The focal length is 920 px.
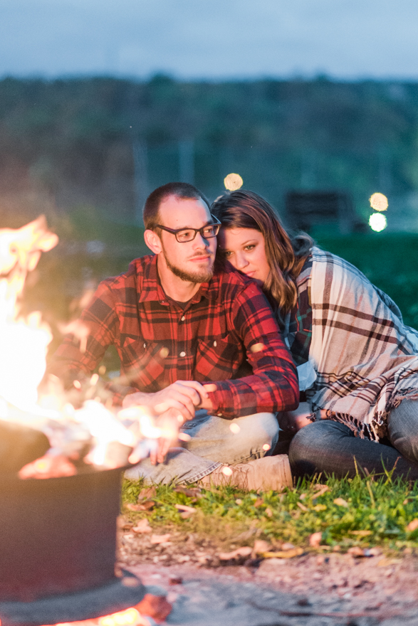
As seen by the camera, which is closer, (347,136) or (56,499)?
(56,499)

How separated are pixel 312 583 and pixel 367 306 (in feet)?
5.36

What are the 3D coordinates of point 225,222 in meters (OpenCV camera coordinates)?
(0.09, -0.48, 4.87)

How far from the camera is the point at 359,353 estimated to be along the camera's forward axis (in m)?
4.79

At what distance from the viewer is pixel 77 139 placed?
52.8 meters

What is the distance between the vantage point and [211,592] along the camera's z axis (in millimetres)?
3536

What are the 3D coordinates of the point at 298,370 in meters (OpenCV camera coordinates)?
(0.46, 0.30, 4.80)

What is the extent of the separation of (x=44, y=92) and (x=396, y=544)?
64.8 metres

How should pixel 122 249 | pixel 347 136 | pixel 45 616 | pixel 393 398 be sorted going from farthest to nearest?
pixel 347 136 → pixel 122 249 → pixel 393 398 → pixel 45 616

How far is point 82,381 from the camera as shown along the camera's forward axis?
4595 millimetres

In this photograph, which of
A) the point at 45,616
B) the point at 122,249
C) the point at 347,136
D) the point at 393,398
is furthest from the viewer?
the point at 347,136

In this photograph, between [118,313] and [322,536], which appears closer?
[322,536]

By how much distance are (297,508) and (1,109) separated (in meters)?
59.9

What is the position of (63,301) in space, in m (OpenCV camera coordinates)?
(-1.78, -0.15, 11.35)

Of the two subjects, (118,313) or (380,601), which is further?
(118,313)

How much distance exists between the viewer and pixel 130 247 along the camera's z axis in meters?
19.3

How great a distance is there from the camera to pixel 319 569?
3.71 meters

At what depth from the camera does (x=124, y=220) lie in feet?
113

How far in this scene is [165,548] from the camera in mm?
4051

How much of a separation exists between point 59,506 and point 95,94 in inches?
2590

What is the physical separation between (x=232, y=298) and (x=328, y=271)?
532 mm

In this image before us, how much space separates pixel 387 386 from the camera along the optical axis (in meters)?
4.69

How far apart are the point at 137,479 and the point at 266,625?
68.6 inches
